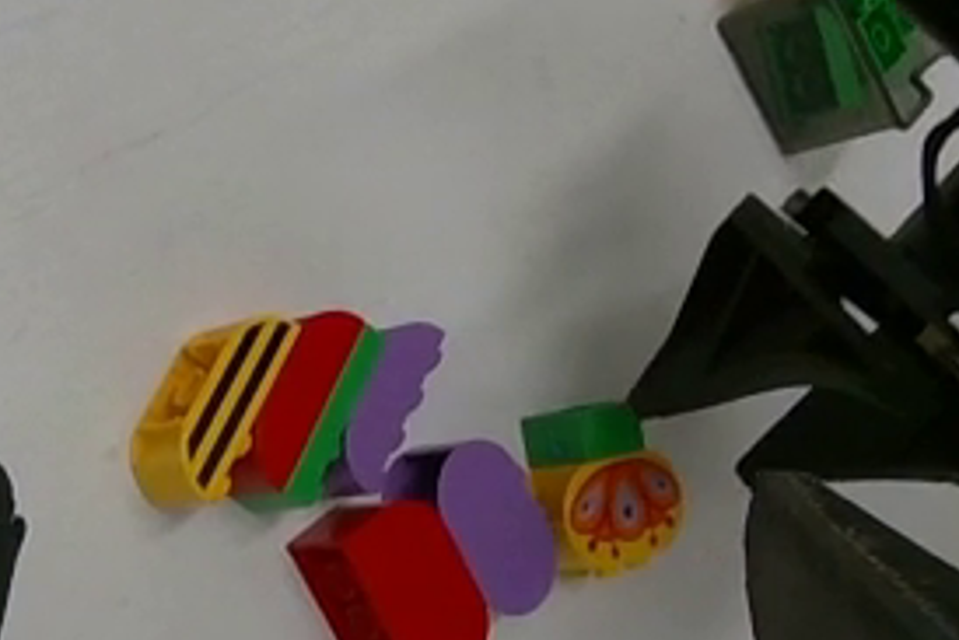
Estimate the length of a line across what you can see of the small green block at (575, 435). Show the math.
Actual size ≈ 4.1 cm
Edges: (527, 443), (637, 425)
Size in the image = √((637 - 527)² + (443 - 425)²) = 111 px
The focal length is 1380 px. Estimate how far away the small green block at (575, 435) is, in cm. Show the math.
Depth = focal length · actual size / size in the image = 1380 · 4.1 / 111 = 51.0 cm
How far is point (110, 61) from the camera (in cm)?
43.0
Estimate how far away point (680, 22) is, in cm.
61.3
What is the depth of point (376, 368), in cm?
44.0
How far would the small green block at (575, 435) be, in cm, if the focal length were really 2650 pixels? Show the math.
Depth = focal length · actual size / size in the image = 2650 · 4.1 / 111 = 97.9 cm
